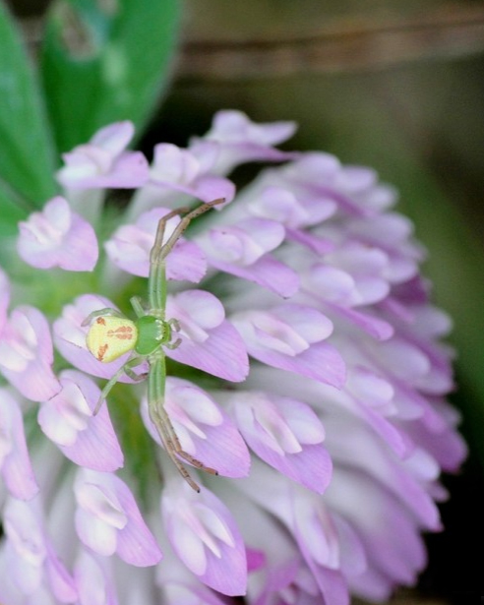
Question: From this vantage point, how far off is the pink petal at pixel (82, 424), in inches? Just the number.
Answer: 2.9

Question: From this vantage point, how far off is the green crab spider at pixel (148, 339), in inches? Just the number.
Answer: 3.0

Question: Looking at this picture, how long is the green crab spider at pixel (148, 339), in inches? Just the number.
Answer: 0.5

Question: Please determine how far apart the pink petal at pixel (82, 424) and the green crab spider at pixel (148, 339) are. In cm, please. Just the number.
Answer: 0.6

